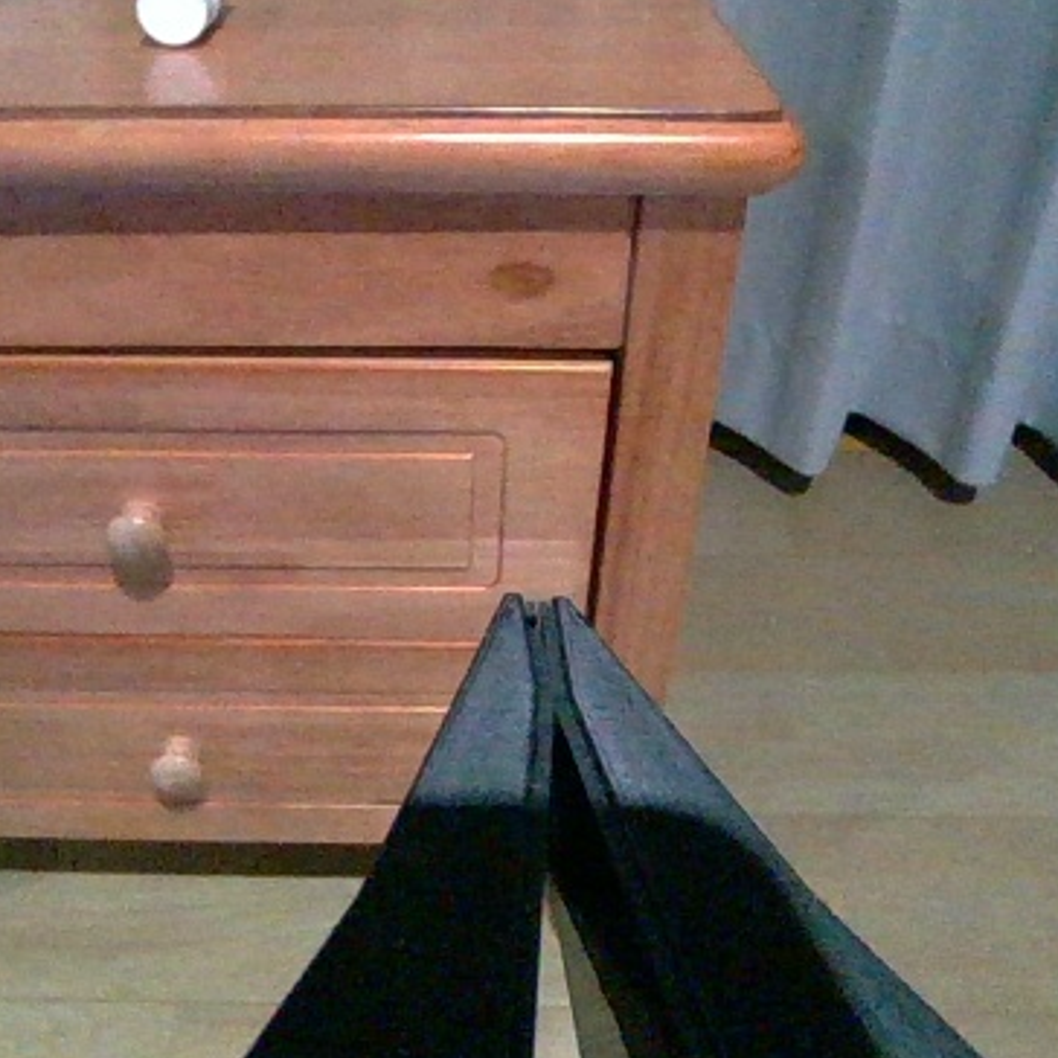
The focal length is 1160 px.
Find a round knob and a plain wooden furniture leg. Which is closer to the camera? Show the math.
Round knob: at (138, 542), depth ≈ 49.1 cm
Plain wooden furniture leg: at (687, 242), depth ≈ 41.5 cm
Compare the depths: 41.5 < 49.1
Answer: plain wooden furniture leg
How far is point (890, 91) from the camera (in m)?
0.795
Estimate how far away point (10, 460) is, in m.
0.477
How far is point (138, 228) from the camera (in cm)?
41.6
